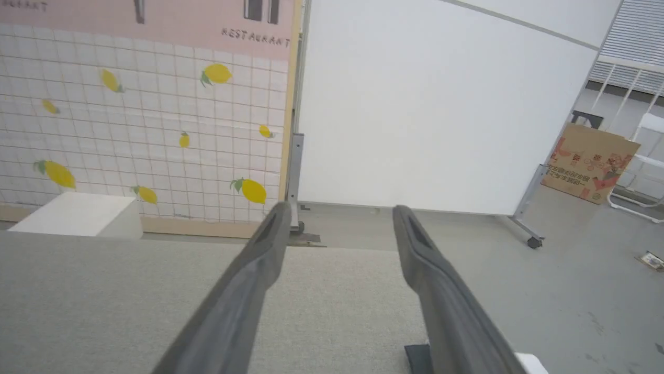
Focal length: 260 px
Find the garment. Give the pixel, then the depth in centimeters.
The camera can't see the garment from here.
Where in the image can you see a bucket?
This photo doesn't show any bucket.
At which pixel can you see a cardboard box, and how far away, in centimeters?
(587, 161), 192.0cm
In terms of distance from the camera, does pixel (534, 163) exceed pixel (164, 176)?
Yep.
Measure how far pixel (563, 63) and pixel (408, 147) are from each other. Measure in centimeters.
69.1cm.
